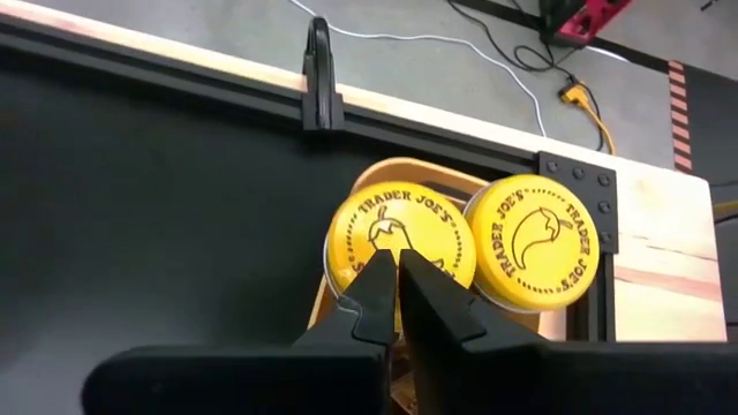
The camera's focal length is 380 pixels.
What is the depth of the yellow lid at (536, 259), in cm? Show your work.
Physical size ≈ 4.6 cm
Endpoints: (524, 175), (544, 309)
Size in the image = √((544 − 524)² + (309 − 175)²) = 135 px
Depth = focal length × physical size ÷ size in the image = 380 × 4.6 ÷ 135 = 12.9 cm
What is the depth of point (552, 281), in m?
0.12
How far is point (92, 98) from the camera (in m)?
0.23
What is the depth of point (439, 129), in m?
0.25
